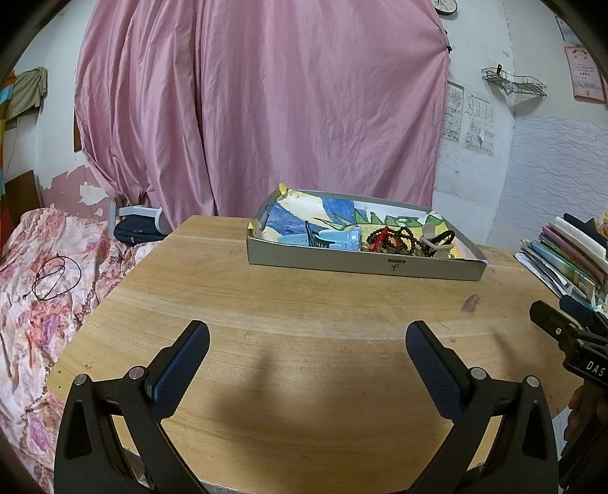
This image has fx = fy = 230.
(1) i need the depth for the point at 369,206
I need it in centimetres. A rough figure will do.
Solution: Approx. 49 centimetres
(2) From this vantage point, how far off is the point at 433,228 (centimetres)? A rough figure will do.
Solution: Approx. 33 centimetres
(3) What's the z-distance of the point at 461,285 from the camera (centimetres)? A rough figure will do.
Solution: Approx. 28 centimetres
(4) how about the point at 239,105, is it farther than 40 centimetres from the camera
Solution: Yes
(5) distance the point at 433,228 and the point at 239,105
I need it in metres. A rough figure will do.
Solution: Approx. 0.80 metres
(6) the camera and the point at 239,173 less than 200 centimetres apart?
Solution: Yes
